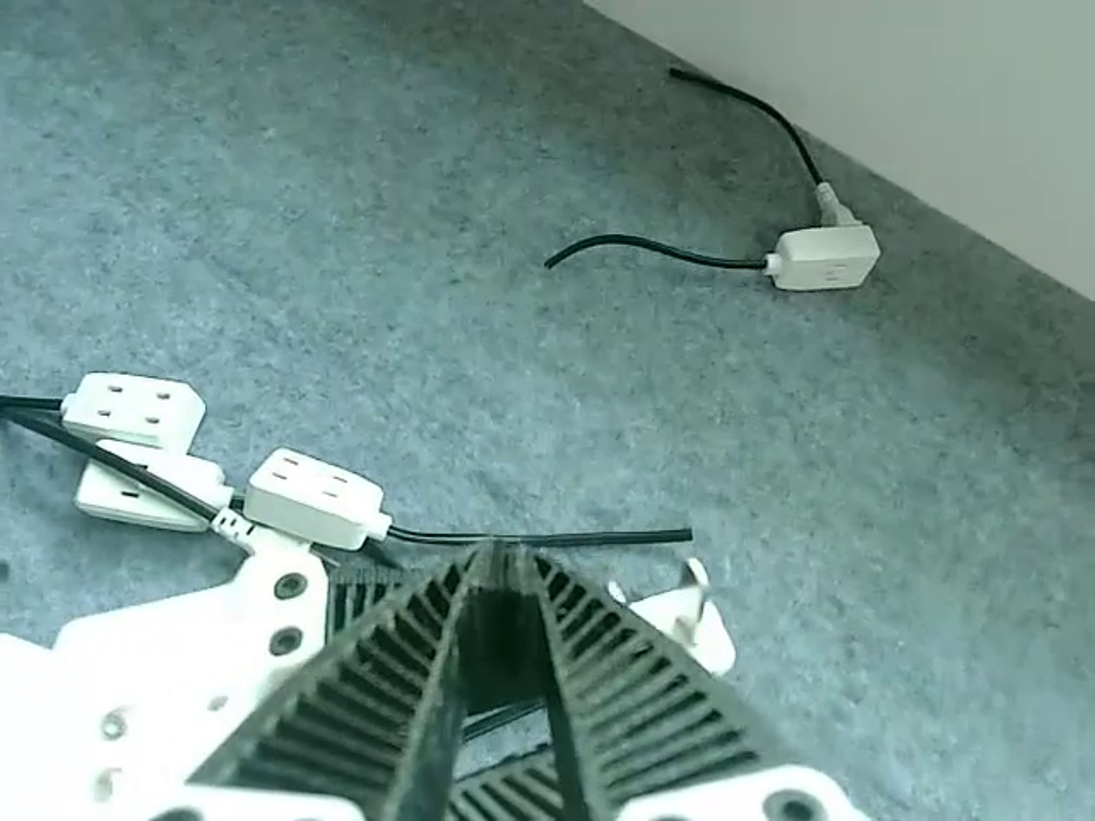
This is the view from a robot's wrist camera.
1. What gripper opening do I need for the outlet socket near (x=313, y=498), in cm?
The outlet socket near (x=313, y=498): about 3.1 cm.
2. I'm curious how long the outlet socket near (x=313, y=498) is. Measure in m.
About 0.055 m, I think.
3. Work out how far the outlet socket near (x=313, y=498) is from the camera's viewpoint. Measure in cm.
29.2 cm, roughly.
